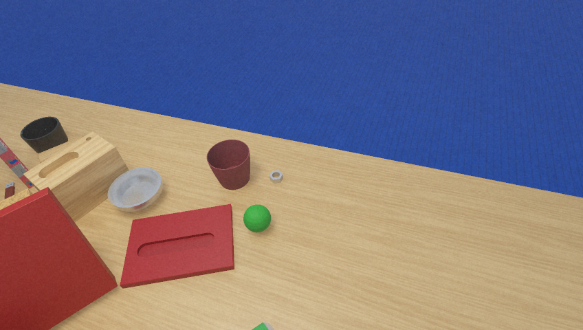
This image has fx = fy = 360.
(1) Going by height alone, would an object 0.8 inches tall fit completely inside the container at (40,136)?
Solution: Yes.
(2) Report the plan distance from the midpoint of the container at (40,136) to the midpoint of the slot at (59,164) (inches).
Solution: 7.2
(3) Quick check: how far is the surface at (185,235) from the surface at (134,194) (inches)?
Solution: 5.2
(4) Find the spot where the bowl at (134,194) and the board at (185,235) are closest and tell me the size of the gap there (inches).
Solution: 0.5
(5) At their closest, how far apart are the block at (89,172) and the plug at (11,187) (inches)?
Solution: 2.9
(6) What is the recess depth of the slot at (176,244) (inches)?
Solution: 0.2
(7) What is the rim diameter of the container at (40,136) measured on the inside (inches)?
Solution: 2.4
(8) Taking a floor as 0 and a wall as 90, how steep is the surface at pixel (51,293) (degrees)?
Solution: 68
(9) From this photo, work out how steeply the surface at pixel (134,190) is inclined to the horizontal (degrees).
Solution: 0
